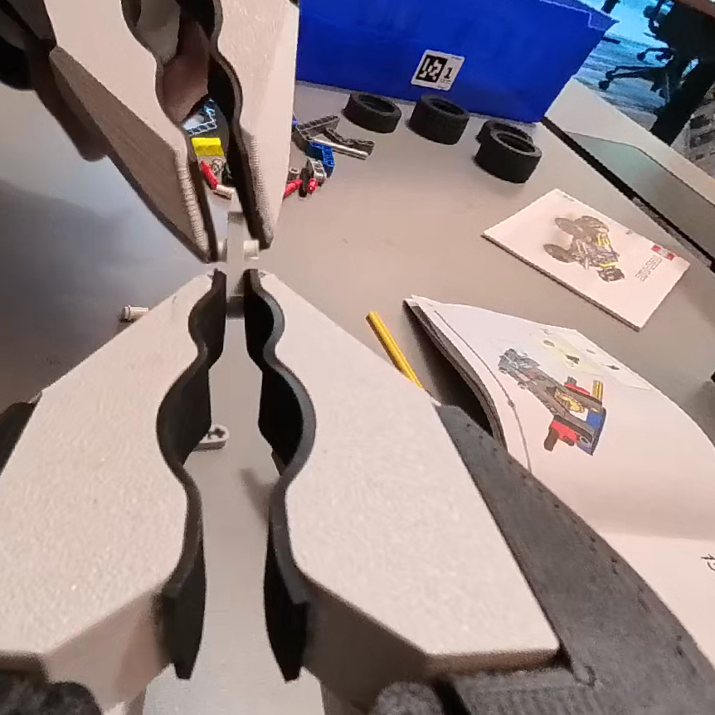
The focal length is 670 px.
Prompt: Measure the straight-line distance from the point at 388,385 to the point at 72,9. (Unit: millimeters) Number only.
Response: 129

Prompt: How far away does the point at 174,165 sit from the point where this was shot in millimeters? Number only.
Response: 149

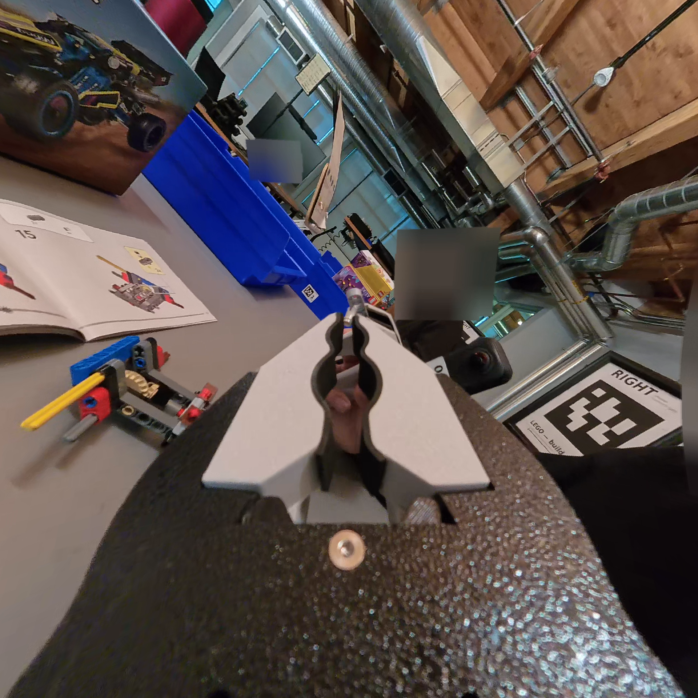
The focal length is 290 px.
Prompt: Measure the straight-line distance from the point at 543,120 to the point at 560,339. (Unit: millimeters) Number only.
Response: 2537

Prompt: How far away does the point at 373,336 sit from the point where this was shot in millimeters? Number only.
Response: 116

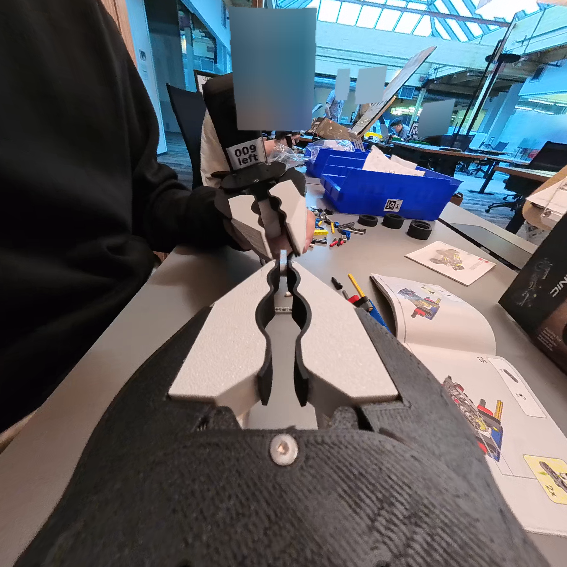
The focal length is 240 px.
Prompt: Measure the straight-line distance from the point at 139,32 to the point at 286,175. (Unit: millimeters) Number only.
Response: 5461

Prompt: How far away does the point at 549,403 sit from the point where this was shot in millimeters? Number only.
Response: 207

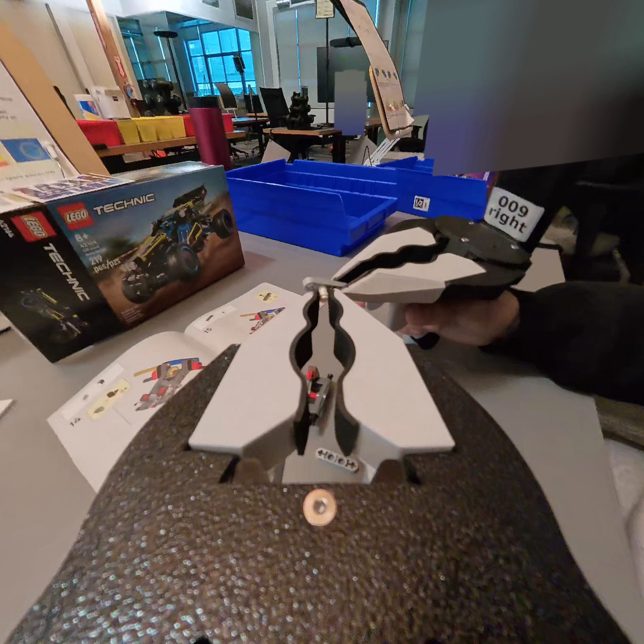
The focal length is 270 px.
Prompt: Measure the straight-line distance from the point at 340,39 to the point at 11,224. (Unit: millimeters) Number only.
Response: 7023

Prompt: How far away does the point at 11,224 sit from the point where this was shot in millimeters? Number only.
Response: 214

